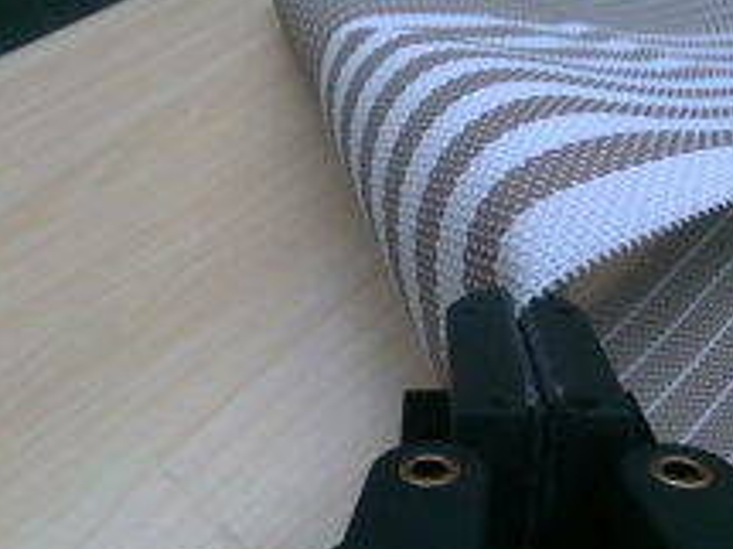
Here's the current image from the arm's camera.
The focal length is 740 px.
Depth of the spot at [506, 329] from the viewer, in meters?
Maybe 0.106 m.
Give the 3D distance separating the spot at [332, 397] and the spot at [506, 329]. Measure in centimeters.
roughly 13.5 cm
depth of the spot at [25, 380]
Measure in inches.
Roughly 9.9 in from the viewpoint.
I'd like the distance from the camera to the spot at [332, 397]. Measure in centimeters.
That's 23.4 cm.
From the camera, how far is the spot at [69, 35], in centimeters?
38.5 cm or so.
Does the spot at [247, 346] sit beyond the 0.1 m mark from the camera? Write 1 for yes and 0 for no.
1
